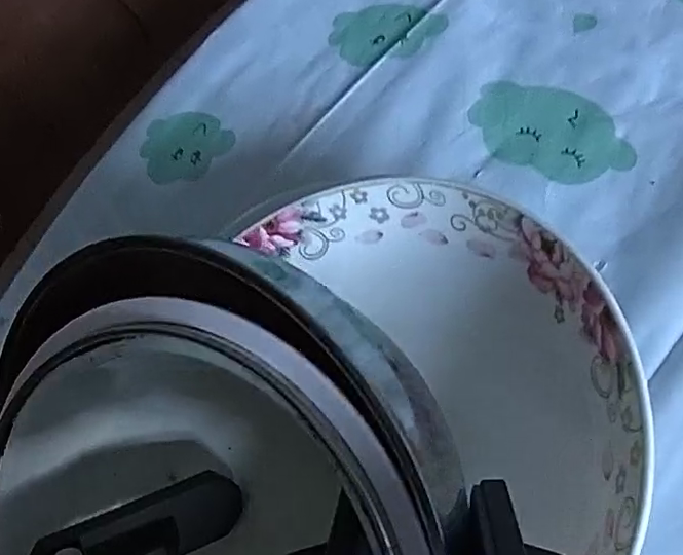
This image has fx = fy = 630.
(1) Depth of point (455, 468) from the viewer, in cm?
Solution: approximately 11.3 centimetres
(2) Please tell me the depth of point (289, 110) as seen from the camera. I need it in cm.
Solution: approximately 29.9 centimetres
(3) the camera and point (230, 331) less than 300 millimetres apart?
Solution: yes
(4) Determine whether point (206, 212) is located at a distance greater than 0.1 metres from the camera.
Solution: yes
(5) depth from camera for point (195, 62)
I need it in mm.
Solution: approximately 352 millimetres
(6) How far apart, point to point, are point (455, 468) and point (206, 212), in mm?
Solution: approximately 209 millimetres
